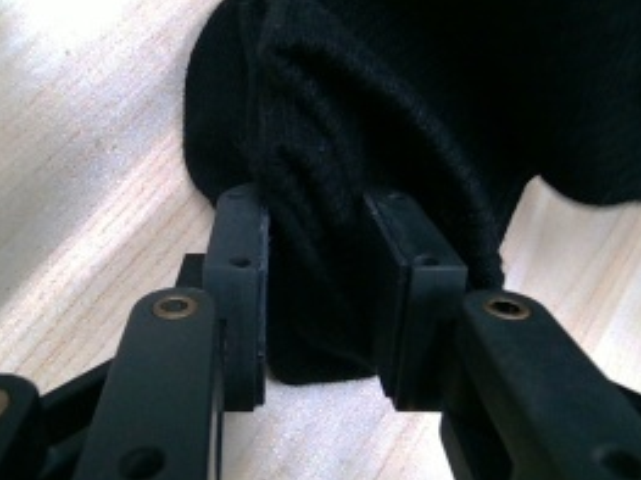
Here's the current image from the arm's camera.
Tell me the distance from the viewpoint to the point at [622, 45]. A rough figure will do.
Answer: The point at [622, 45] sits about 0.08 m away.
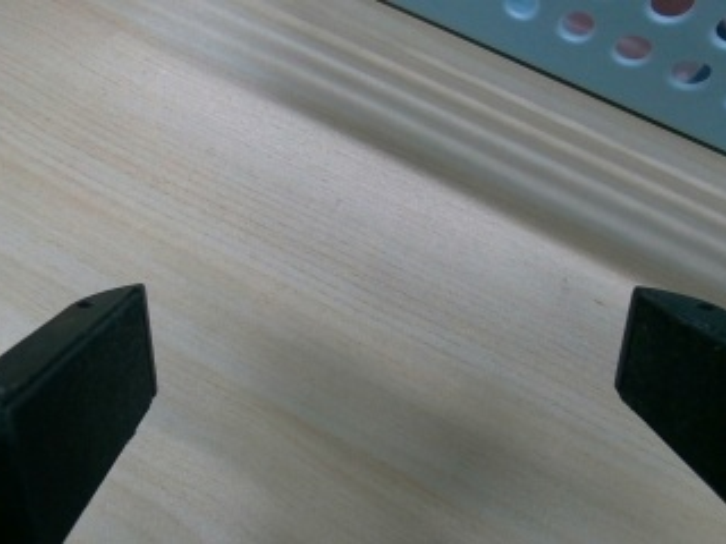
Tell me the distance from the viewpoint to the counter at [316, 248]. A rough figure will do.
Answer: The counter at [316, 248] sits about 0.14 m away.
